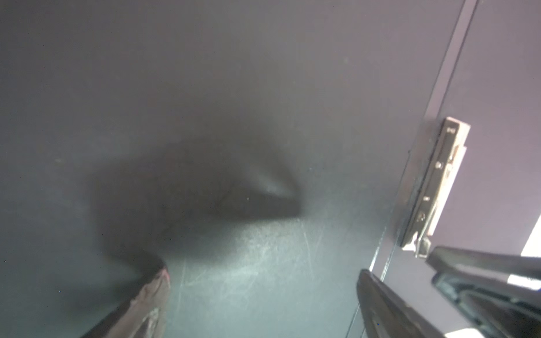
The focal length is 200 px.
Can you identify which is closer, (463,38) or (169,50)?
(169,50)

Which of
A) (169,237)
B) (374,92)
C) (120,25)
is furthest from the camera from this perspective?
(374,92)

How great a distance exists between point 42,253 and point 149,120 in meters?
0.063

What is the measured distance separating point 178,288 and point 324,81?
12.0 cm

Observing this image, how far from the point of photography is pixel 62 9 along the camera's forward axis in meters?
0.060

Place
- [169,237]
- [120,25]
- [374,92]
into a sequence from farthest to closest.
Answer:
1. [374,92]
2. [169,237]
3. [120,25]

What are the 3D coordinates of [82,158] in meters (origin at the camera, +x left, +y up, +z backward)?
(0.070, 0.004, -0.070)

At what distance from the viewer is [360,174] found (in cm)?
12.2

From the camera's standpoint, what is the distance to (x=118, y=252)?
0.266 feet

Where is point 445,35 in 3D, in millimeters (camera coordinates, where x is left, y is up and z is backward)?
(-103, 74, -121)

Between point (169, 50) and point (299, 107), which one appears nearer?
point (169, 50)

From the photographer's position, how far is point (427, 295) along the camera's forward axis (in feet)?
0.625

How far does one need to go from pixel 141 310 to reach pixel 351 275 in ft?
0.421

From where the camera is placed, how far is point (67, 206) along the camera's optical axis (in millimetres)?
71

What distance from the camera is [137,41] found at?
0.068 m

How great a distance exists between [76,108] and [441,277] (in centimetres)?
21.0

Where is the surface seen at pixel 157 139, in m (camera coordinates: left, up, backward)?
(0.046, 0.011, -0.077)

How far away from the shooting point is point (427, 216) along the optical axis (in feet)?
0.520

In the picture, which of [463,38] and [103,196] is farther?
[463,38]

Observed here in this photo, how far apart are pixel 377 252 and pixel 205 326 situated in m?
0.124

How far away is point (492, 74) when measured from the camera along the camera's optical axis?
0.149m

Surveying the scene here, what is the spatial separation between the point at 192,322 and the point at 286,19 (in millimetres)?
146

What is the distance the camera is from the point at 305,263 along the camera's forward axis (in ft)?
0.400
